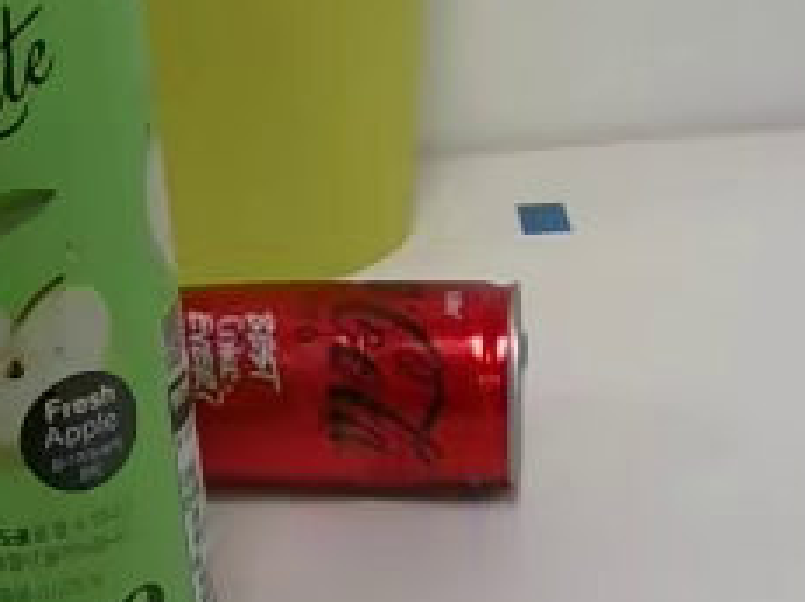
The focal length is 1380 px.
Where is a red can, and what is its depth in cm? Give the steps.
Pixel: (313, 383)
Edge pixels: (353, 281), (353, 488)
Apparent size = 488 - 281 = 207 px
True size ~ 5.3 cm
Distance from the camera = focal length * true size / apparent size = 1380 * 5.3 / 207 = 35.3 cm
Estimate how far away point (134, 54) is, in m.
0.22
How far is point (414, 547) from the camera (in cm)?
34.1
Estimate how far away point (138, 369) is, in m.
0.24
